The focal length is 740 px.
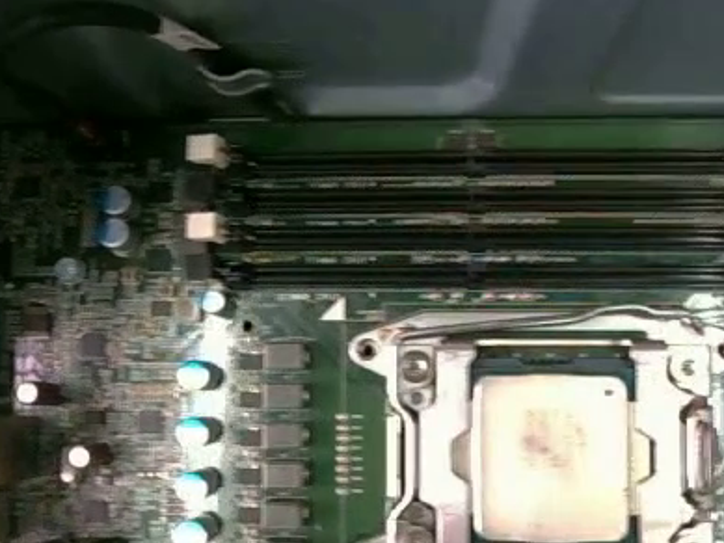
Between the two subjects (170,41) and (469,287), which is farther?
(469,287)

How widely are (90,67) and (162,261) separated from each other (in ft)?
0.170

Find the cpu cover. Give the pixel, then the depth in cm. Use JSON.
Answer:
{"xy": [414, 450], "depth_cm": 18.6}

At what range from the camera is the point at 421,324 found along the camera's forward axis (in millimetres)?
195

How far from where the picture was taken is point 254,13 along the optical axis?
0.539 ft

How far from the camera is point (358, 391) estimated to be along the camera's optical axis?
19.4 cm

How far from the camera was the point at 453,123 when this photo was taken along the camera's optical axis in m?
0.204

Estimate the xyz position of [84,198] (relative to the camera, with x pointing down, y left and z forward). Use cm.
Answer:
(-2.0, 7.7, 20.8)

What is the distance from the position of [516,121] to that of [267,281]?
8.0cm

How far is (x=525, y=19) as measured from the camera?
160mm

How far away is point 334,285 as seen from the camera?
0.199 meters

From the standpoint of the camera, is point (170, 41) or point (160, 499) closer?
point (170, 41)

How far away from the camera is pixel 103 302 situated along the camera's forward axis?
7.96 inches

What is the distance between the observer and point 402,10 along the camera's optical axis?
0.532ft

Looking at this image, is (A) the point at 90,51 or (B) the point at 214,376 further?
(B) the point at 214,376

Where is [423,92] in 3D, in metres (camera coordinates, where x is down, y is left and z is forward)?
(-0.047, -0.016, 0.201)

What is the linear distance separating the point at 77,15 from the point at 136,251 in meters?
0.069

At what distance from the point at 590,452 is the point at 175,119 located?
0.467 ft
